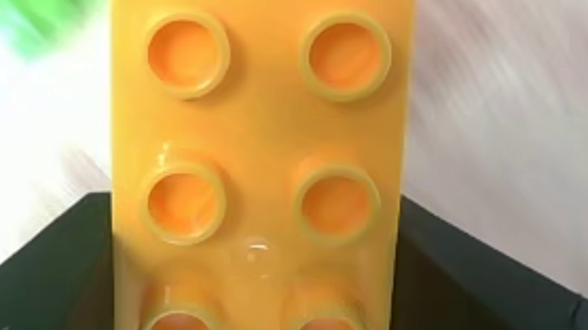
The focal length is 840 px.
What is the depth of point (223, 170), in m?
0.093
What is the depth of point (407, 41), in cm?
9.0
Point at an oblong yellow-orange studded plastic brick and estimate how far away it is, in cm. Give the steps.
Location: (259, 206)
Edges: (113, 228), (396, 228)
Size in pixels = 396 - 113 = 283 px
True size ~ 3.2 cm
Distance = focal length * true size / size in pixels = 840 * 3.2 / 283 = 9.5 cm
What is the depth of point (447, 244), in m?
0.089
